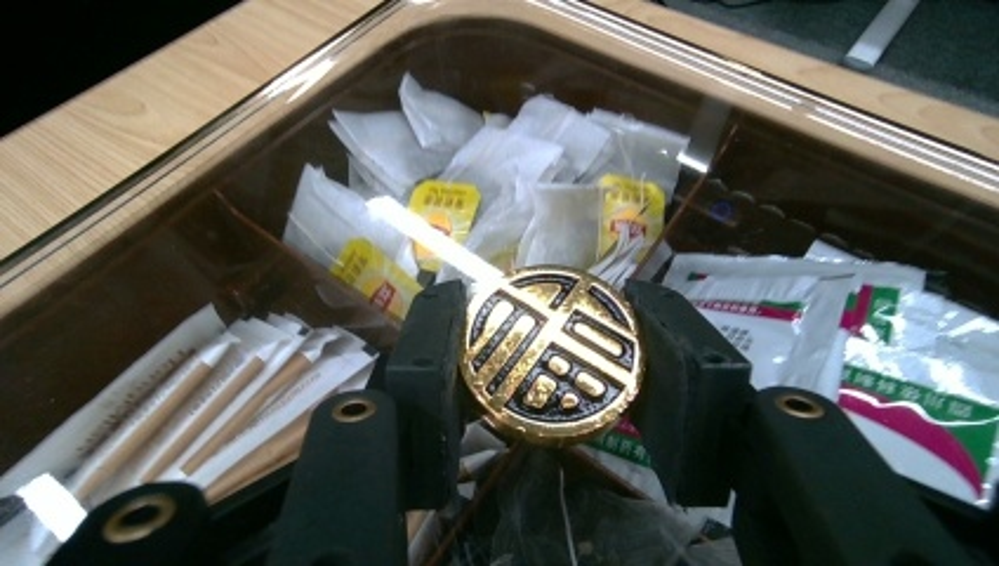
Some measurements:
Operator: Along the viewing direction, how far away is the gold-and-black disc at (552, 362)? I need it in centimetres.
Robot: 8.8
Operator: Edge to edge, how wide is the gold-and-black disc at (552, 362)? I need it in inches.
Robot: 1.2
